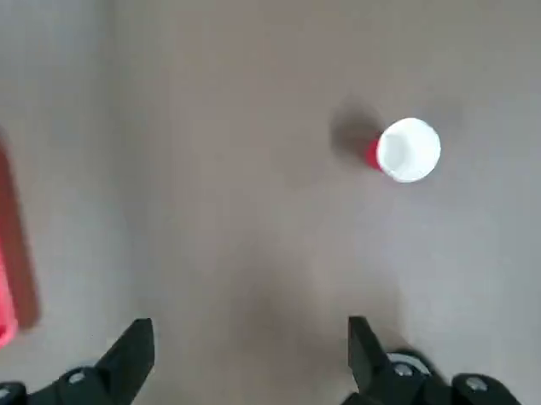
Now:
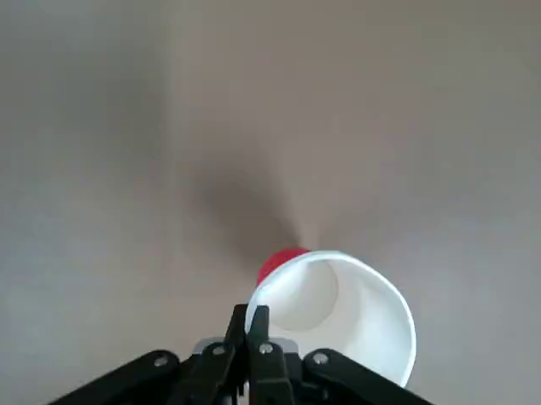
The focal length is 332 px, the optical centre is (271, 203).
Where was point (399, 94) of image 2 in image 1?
[354, 56]
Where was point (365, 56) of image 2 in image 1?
[333, 37]
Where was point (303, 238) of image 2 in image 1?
[310, 142]
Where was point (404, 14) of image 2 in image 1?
[351, 12]
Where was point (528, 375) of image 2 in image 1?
[441, 203]
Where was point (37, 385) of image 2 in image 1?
[167, 249]
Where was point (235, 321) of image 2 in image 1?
on the gripper
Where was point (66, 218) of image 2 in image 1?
[174, 148]
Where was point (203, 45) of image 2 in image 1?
[243, 40]
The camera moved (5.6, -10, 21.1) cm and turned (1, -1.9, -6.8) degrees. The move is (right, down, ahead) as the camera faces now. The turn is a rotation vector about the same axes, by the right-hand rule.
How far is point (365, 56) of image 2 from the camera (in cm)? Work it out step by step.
Same point in image 1: (333, 37)
Lens distortion: small
With the camera's turn undone = (333, 37) rotated by (-1, 1.9, 6.8) degrees = (363, 52)
Disparity in y = 52 − 56 = -4 px, too small to triangulate
Estimated depth ≈ 25.3 cm
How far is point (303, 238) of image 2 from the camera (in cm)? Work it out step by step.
Same point in image 1: (310, 142)
Lens distortion: small
With the camera's turn undone = (310, 142) rotated by (-1, 1.9, 6.8) degrees = (328, 153)
Disparity in y = 153 − 238 = -85 px
Pixels from centre = 153 − 203 = -50 px
Depth = (focal length × move down − pixels from centre × move ahead) / disparity = (332 × (-10) − (-50) × 21.1) / (-85) = (-3320 − (-1055)) / (-85) = -2265 / (-85) = 26.6 cm
